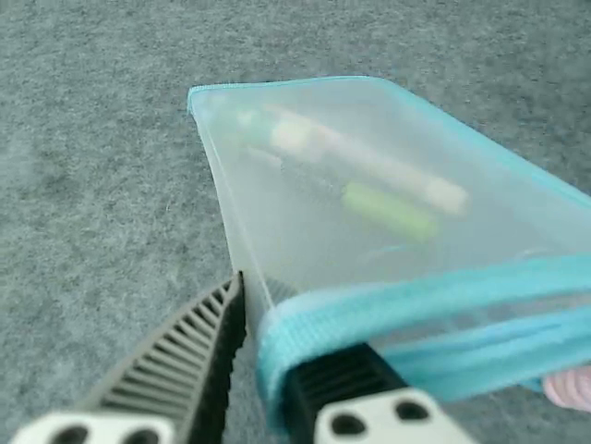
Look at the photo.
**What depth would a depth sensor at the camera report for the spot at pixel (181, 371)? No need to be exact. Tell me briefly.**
About 9 centimetres from the camera.

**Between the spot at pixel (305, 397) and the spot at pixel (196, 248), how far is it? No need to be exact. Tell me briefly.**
About 15 centimetres, straight-line.

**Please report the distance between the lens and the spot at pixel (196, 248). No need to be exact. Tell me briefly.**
22 centimetres or so.

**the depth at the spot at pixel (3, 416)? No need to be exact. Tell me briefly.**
17 centimetres from the camera.

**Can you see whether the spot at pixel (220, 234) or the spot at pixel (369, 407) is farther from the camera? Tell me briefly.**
The spot at pixel (220, 234) is deeper.

